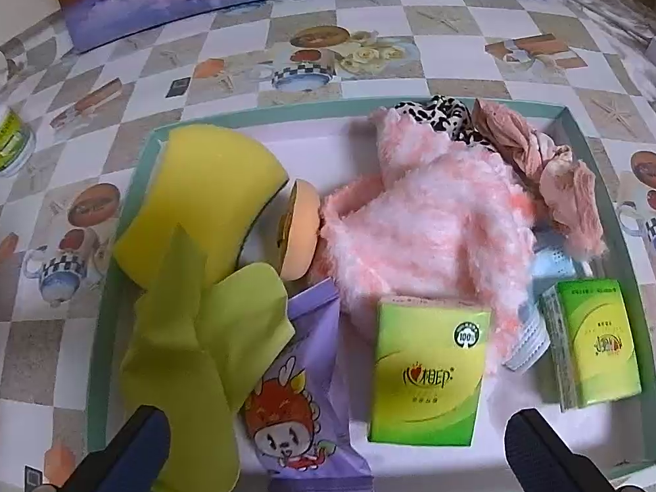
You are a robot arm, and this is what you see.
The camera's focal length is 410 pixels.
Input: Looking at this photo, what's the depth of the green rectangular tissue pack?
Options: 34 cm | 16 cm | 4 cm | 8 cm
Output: 16 cm
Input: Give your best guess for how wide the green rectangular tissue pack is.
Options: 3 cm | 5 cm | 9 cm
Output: 5 cm
